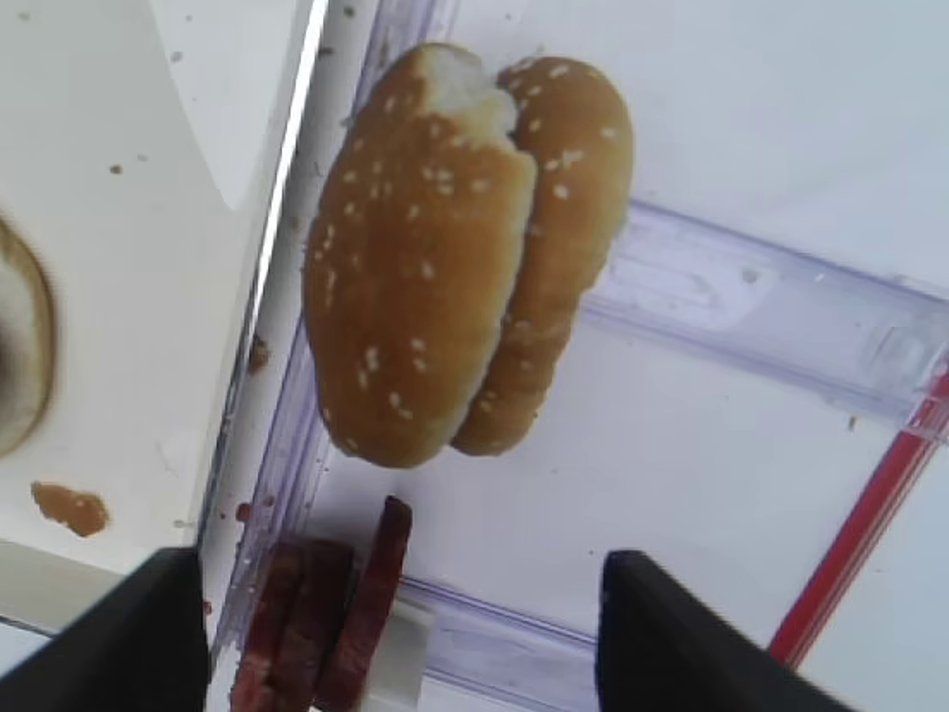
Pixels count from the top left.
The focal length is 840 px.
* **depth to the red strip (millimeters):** 236
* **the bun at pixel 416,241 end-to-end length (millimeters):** 78
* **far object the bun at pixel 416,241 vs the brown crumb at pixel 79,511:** brown crumb
